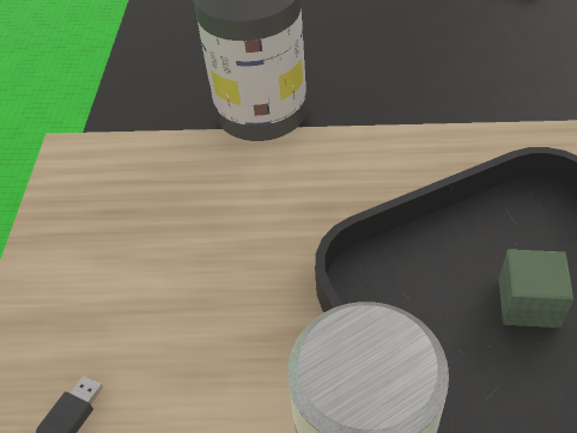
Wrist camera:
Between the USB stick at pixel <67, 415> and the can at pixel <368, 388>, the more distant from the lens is the USB stick.
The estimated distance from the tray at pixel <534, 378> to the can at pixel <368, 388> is 6.9in.
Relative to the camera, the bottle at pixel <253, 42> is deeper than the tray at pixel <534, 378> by 2.8in.
